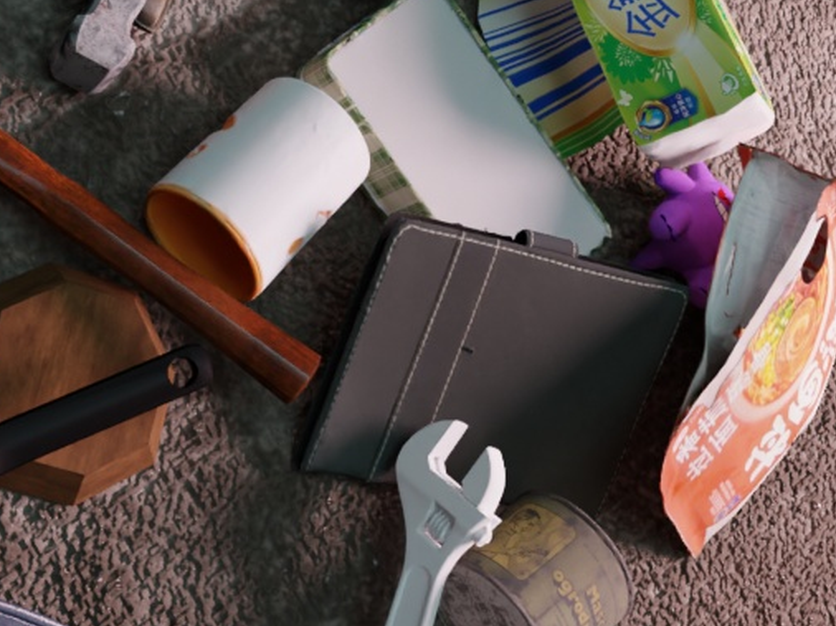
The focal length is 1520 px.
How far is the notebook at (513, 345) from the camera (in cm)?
87.9
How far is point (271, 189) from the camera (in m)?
0.81
